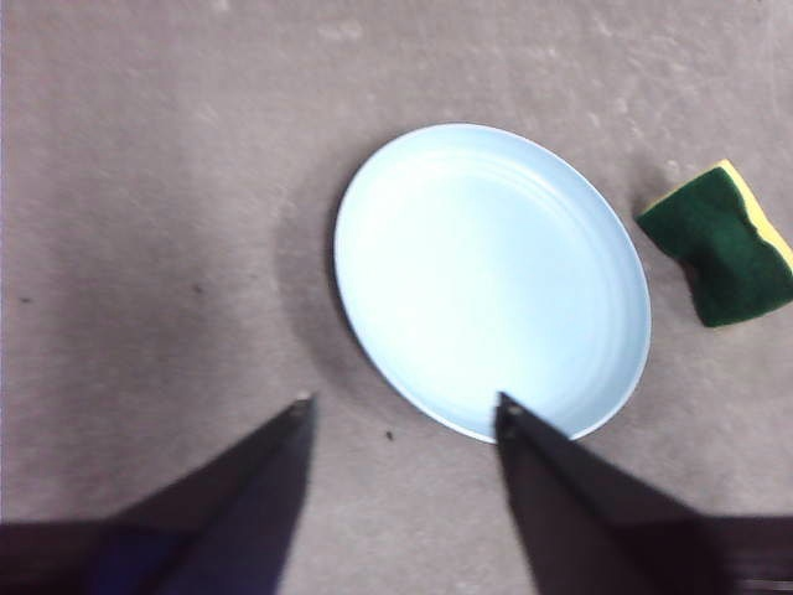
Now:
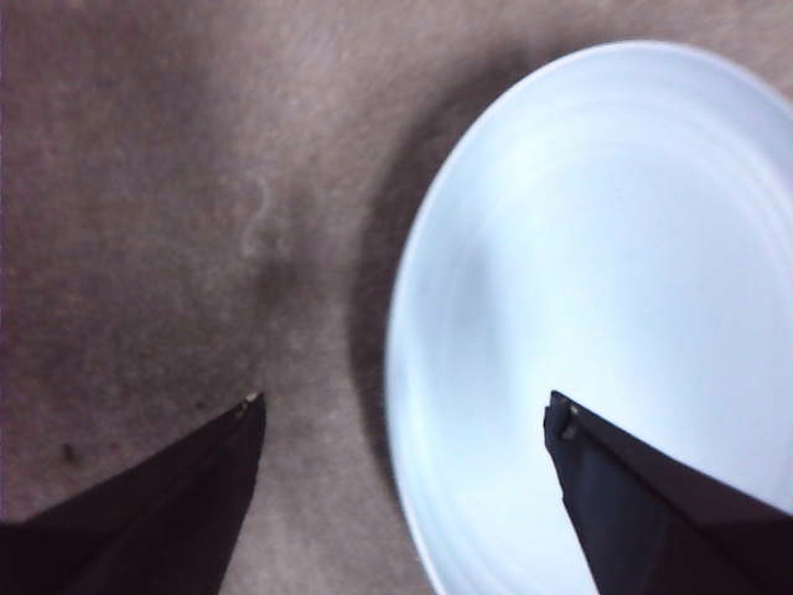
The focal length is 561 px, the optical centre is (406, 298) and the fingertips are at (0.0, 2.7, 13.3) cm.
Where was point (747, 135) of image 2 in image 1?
[539, 172]
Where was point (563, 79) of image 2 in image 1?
[424, 139]
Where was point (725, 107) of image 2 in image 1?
[523, 158]
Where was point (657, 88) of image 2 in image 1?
[482, 147]
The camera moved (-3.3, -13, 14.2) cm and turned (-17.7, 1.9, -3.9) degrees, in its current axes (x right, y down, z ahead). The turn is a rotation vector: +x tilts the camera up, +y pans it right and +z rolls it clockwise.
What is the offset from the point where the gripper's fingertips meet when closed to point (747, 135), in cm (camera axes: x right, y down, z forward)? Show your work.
Match in image 1: (539, 172)
Lens distortion: small
Without the rotation = (539, 172) rotated by (17.7, -1.9, 3.9) degrees = (551, -18)
Shift in x = 551 - 747 = -196 px
Pixels from centre = 551 - 406 = 145 px
Depth = (focal length * move right - pixels from centre * move ahead) / shift = (561 * (-3.3) - 145 * 14.2) / (-196) = (-1851.3 - 2059) / (-196) = -3910.3 / (-196) = 20.0 cm
Right of the camera = (x - centre x) * depth / focal length = (747 - 406) * 20.0 / 561 = 12.2 cm
Down from the camera = (y - centre y) * depth / focal length = (135 - 298) * 20.0 / 561 = -5.8 cm
Offset = (right, down, depth) - fingertips = (12.2, -5.8, 20.0) - (0.0, 2.7, 13.3) = (12.2, -8.5, 6.7) cm
If I closed now, would that point be between the fingertips? no
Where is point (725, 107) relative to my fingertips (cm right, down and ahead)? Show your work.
Match in image 1: (523, 158)
Lens distortion: small
Without the rotation = (523, 158) rotated by (17.7, -1.9, 3.9) degrees = (535, -37)
Shift in x = 535 - 725 = -190 px
Pixels from centre = 535 - 406 = 129 px
Depth = (focal length * move right - pixels from centre * move ahead) / shift = (561 * (-3.3) - 129 * 14.2) / (-190) = (-1851.3 - 1831.8) / (-190) = -3683.1 / (-190) = 19.4 cm
Right of the camera = (x - centre x) * depth / focal length = (725 - 406) * 19.4 / 561 = 11.0 cm
Down from the camera = (y - centre y) * depth / focal length = (107 - 298) * 19.4 / 561 = -6.6 cm
Offset = (right, down, depth) - fingertips = (11.0, -6.6, 19.4) - (0.0, 2.7, 13.3) = (11.0, -9.3, 6.1) cm
If I closed now, would that point be between the fingertips? no
